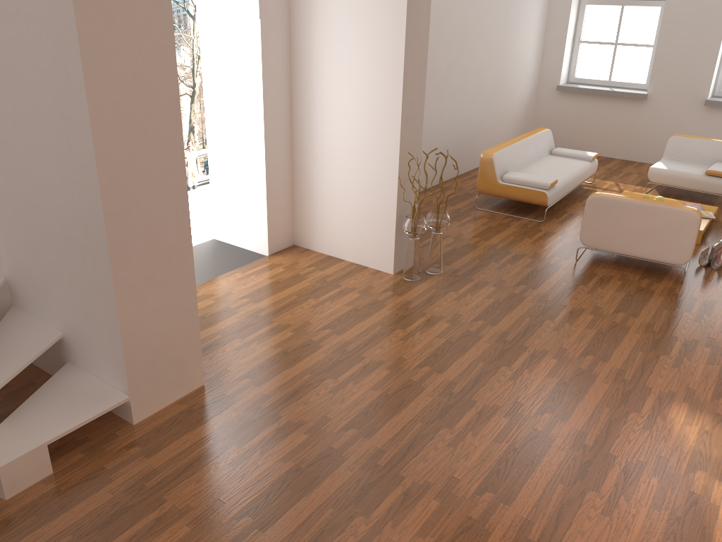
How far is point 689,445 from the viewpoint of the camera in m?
3.36

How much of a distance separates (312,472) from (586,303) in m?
2.82

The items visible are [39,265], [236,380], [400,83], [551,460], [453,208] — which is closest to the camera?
[551,460]

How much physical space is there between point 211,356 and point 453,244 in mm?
2852

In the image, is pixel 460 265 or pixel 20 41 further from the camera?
pixel 460 265

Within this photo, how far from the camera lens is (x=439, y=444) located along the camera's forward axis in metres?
3.31

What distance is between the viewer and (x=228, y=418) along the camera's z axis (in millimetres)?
3467

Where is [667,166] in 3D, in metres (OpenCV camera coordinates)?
(3.79, -1.29, 7.73)

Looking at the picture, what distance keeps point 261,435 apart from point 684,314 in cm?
339

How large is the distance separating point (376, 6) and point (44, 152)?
106 inches

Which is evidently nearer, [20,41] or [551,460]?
[20,41]

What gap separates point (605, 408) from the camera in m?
3.65

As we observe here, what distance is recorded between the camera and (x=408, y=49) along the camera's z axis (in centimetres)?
467

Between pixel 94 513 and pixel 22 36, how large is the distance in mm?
2183

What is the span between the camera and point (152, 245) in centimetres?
319

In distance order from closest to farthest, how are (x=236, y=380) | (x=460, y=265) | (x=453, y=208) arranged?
1. (x=236, y=380)
2. (x=460, y=265)
3. (x=453, y=208)

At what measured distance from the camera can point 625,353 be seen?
4.23 metres

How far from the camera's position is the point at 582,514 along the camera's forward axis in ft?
9.46

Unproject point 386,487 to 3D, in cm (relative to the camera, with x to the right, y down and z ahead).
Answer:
(12, 104, 301)

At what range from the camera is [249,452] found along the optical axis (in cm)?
322

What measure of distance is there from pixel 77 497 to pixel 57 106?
1.80 meters

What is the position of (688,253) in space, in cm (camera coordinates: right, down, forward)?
(272, -15, 519)

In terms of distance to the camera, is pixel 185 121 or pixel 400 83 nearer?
pixel 400 83
